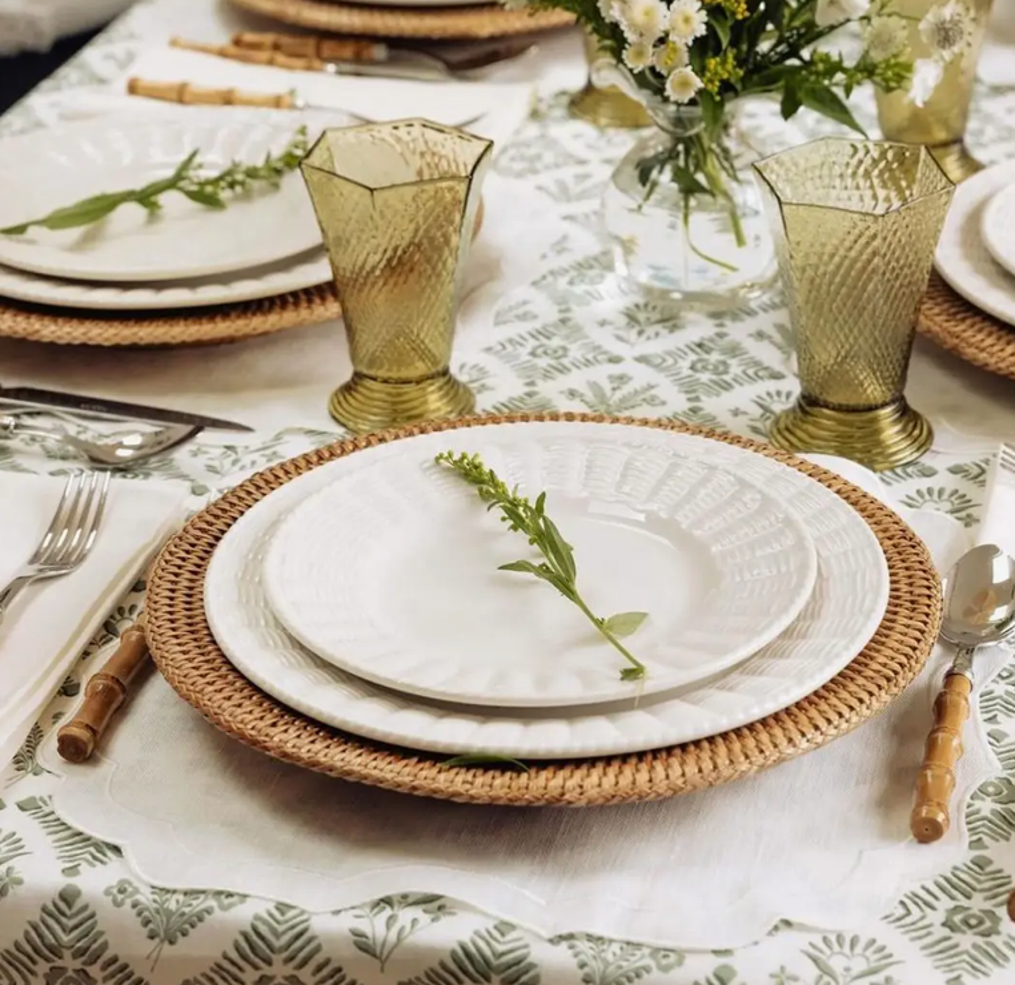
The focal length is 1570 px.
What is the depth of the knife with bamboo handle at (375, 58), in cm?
167.2
